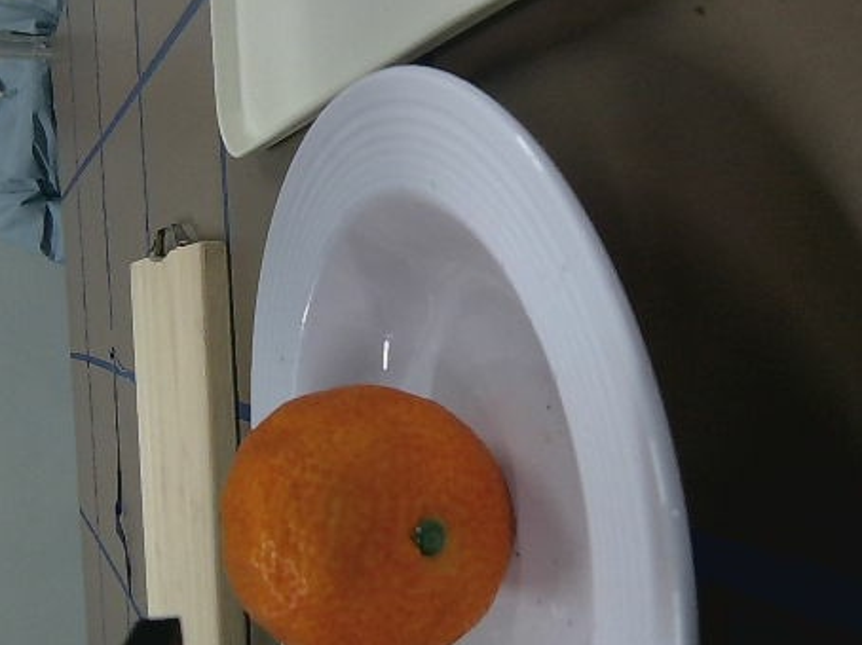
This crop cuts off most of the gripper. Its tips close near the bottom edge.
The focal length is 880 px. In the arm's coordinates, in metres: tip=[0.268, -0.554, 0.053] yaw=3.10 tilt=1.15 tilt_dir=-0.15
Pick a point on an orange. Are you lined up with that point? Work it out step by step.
Orange: pixel (365, 505)
Where the gripper would land if lowered straight down: (667, 596)
Gap right in the picture ≈ -0.038 m
Gap up in the picture ≈ 0.017 m
Picture right, in the arm's axes = (cos(yaw), sin(yaw)) = (cos(3.10), sin(3.10)) = (-0.999, 0.042)
Picture up, in the arm's axes = (-sin(yaw), cos(yaw)) = (-0.042, -0.999)
Move = gap right × picture right + gap up × picture up = -0.038 × (-0.999, 0.042) + 0.017 × (-0.042, -0.999) = (0.037, -0.019) m
New position = tip + move = (0.268, -0.554) + (0.037, -0.019) = (0.305, -0.573) m
Distance to move = √(0.037² + (-0.019)²) = 0.042 m
Lined up (within 0.02 m)? 0.042 ≥ 0.02, so no
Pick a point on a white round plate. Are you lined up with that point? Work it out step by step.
White round plate: pixel (437, 266)
Where the gripper would land if lowered straight down: (667, 596)
Gap right in the picture ≈ -0.068 m
Gap up in the picture ≈ 0.072 m
Picture right, in the arm's axes = (cos(yaw), sin(yaw)) = (cos(3.10), sin(3.10)) = (-0.999, 0.042)
Picture up, in the arm's axes = (-sin(yaw), cos(yaw)) = (-0.042, -0.999)
Move = gap right × picture right + gap up × picture up = -0.068 × (-0.999, 0.042) + 0.072 × (-0.042, -0.999) = (0.065, -0.075) m
New position = tip + move = (0.268, -0.554) + (0.065, -0.075) = (0.333, -0.629) m
Distance to move = √(0.065² + (-0.075)²) = 0.099 m
Lined up (within 0.02 m)? 0.099 ≥ 0.02, so no
